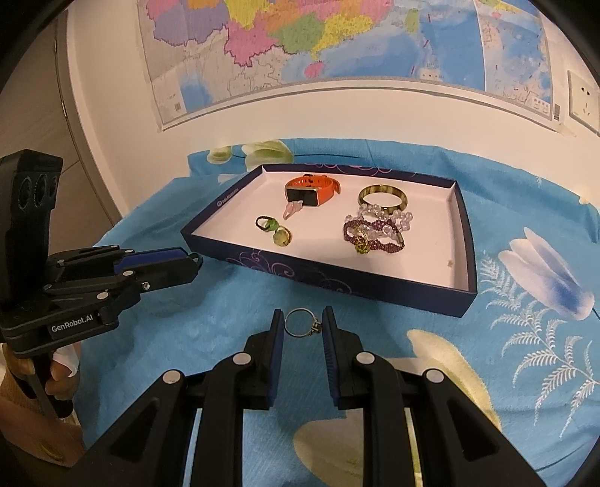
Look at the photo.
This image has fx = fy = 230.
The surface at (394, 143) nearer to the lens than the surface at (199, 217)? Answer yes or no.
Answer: no
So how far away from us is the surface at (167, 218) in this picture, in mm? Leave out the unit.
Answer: 330
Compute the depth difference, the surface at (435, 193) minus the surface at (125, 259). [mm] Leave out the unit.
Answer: 124
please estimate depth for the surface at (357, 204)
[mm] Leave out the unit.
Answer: 274
